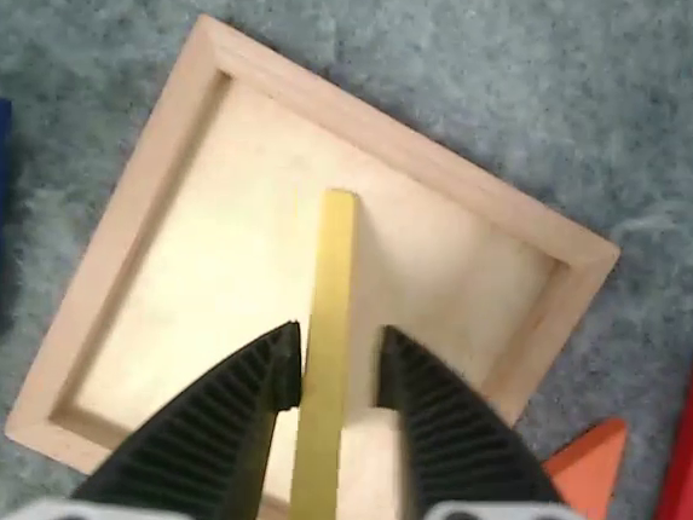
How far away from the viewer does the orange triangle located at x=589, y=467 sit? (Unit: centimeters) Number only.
16.4
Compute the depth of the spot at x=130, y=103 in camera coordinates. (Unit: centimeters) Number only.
15.1
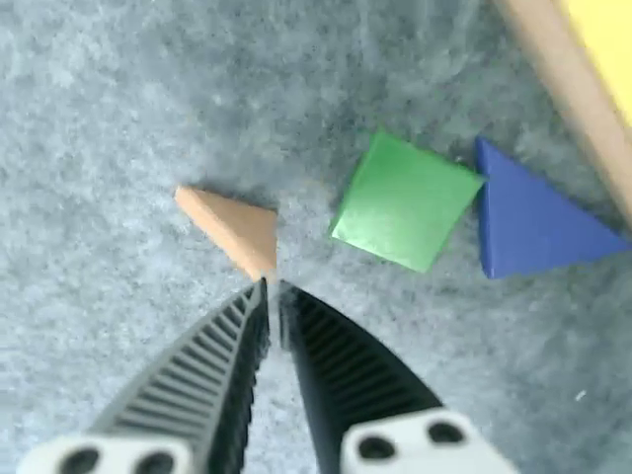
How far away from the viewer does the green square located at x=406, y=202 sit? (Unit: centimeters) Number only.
14.2
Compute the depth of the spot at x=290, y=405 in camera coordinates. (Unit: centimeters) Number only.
18.9
